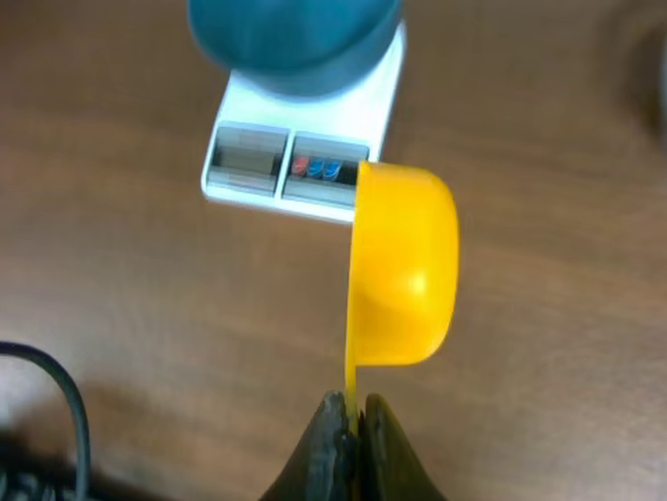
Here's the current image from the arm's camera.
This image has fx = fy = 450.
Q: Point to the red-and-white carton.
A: I don't see the red-and-white carton anywhere in the frame.
